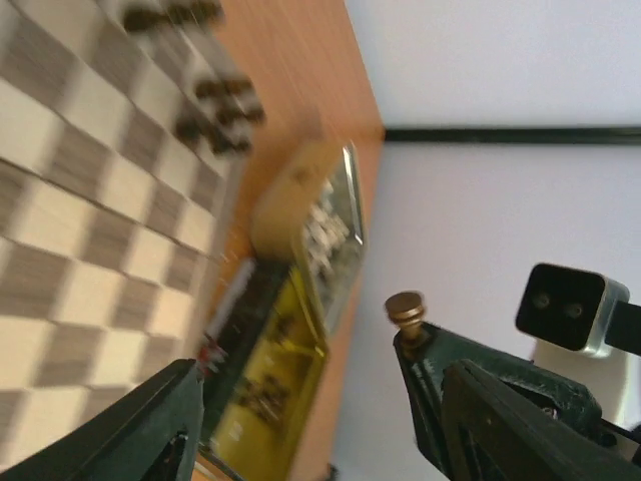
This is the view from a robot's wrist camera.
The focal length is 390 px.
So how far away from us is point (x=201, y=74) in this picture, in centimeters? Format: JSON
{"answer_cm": 25.8}
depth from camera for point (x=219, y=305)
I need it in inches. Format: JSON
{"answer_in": 13.4}
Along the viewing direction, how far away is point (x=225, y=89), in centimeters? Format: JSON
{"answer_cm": 24.5}
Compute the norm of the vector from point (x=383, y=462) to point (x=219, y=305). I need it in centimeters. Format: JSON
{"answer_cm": 58.8}
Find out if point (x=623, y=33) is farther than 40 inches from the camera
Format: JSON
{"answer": false}
